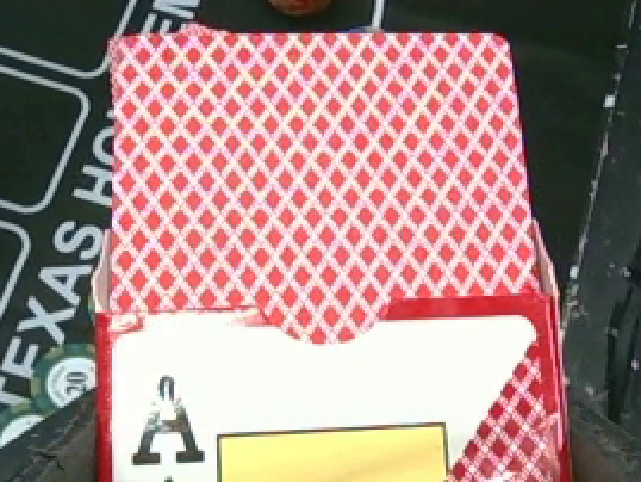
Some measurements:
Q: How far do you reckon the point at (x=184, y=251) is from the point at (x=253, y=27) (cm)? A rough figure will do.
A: approx. 39 centimetres
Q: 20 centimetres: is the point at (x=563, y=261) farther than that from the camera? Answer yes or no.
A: yes
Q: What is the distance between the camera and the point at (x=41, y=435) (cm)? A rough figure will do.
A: approx. 12 centimetres
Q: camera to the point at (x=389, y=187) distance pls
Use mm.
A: approx. 140 millimetres
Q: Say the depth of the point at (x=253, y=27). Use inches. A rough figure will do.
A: approx. 20 inches
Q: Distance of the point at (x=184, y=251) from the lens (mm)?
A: approx. 135 millimetres
